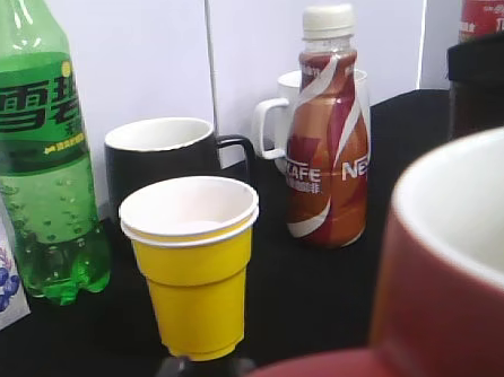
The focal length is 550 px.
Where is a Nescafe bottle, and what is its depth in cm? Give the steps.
Pixel: (327, 150)
Edges: (292, 126), (365, 126)
Apparent size = 365 - 292 = 73 px
Real size: about 4.8 cm
Depth = focal length * real size / apparent size = 550 * 4.8 / 73 = 36.2 cm
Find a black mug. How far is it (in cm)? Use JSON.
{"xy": [154, 150], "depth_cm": 36.2}
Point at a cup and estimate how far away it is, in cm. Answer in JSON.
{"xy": [181, 262], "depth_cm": 26.6}
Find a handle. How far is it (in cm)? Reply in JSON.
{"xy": [275, 104], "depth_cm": 49.9}
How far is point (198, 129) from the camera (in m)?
0.414
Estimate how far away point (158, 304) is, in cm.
29.2
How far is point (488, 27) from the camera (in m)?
0.350
